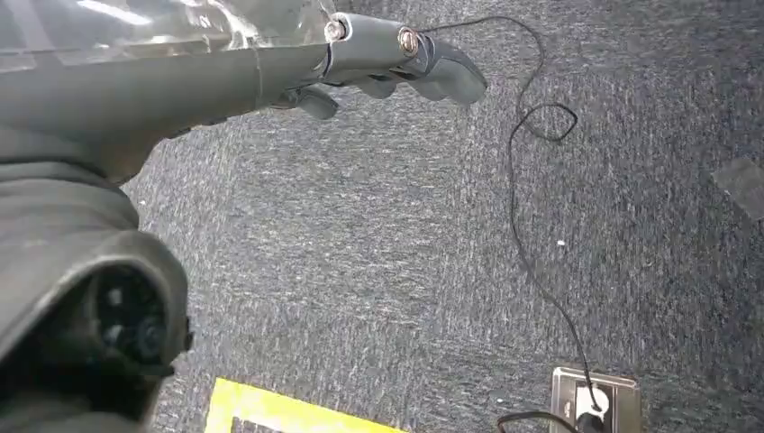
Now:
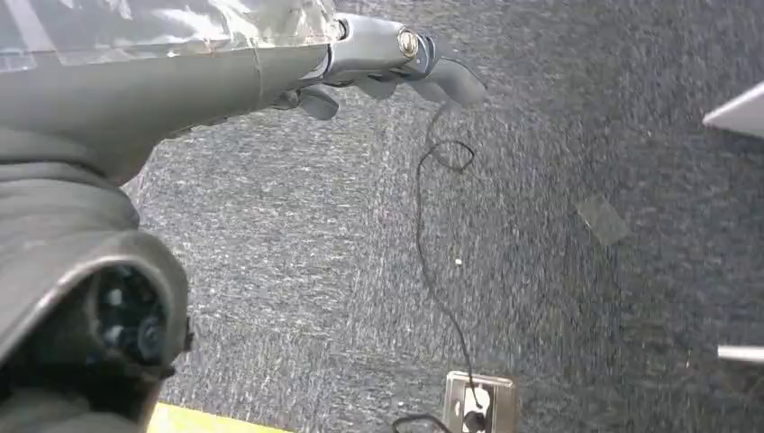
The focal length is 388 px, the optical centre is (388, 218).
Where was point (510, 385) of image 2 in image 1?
[634, 386]
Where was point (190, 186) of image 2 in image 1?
[274, 175]
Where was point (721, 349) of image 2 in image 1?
out of view
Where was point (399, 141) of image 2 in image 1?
[486, 114]
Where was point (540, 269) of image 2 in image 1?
[665, 249]
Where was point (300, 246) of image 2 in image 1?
[383, 231]
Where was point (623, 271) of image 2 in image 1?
out of view
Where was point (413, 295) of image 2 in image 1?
[510, 281]
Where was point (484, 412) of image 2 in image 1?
[601, 416]
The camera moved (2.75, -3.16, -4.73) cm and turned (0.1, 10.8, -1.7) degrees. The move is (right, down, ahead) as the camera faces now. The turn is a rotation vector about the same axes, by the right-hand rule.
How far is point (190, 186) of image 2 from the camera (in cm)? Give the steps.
Match in image 1: (274, 175)
Lens distortion: small
Without the rotation = (274, 175) rotated by (-0.1, -10.8, 1.7) degrees = (190, 168)
Disparity in y = 168 - 186 = -18 px
Pixels from centre = 168 - 218 = -50 px
Depth = (focal length * move down - pixels from centre * move ahead) / disparity = (388 * (-3.16) - (-50) * (-4.73)) / (-18) = (-1226.08 - 236.5) / (-18) = -1462.58 / (-18) = 81.3 cm
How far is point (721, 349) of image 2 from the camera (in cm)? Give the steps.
Match in image 1: out of view, so can't triangulate
Estimated depth ≈ 59.4 cm
